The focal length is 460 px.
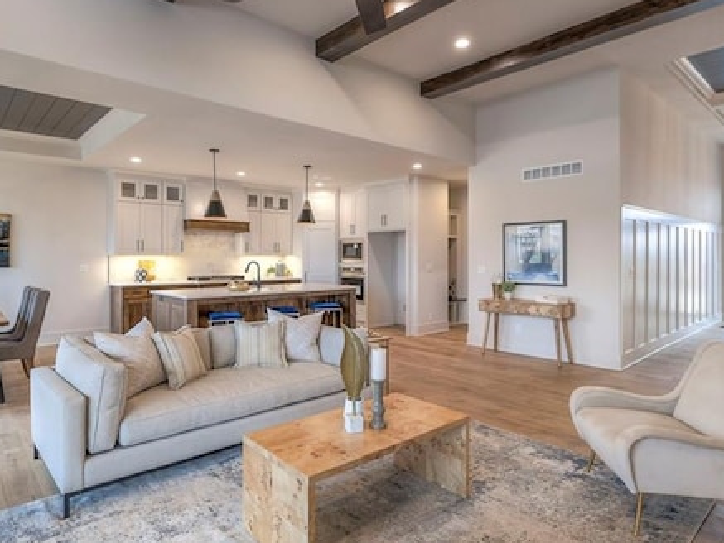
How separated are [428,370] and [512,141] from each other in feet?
11.0

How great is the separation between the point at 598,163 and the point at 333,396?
13.9 feet

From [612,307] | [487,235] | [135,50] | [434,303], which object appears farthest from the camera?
[434,303]

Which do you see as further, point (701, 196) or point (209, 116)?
point (701, 196)

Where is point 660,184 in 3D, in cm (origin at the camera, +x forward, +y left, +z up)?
(644, -412, 123)

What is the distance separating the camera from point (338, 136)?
4919mm

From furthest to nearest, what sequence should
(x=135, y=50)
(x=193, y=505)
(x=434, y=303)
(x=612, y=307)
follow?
(x=434, y=303) → (x=612, y=307) → (x=135, y=50) → (x=193, y=505)

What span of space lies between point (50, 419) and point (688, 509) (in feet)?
11.7

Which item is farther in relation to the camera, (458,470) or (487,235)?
(487,235)

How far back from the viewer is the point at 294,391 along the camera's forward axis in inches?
133

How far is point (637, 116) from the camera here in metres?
5.73

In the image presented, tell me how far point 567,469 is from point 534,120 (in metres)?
4.59

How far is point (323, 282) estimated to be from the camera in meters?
9.24

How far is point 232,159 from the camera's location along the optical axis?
21.1 ft

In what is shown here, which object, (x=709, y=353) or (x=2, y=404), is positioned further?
(x=2, y=404)

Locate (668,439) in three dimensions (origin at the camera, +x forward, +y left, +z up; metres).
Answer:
(2.33, -1.47, -0.80)

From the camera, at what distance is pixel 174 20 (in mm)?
3483

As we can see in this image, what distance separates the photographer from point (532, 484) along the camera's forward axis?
2.87m

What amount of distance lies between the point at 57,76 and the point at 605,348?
613 cm

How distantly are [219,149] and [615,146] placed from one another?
15.8ft

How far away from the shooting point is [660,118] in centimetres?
640

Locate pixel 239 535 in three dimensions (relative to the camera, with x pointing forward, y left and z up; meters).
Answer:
(2.33, 0.61, -1.30)

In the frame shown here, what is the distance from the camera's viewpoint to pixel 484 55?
5011 mm
